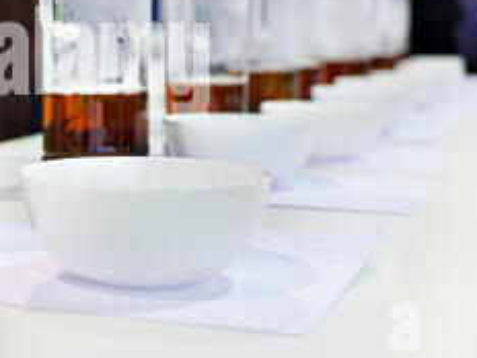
### What's the span of the white ceramic bowl at (x=144, y=217) along its longest direction (centimetres)?
11.9 cm end to end.

### the depth at the white ceramic bowl at (x=144, y=217) (centimetres)?
I'd estimate 80.6 cm.

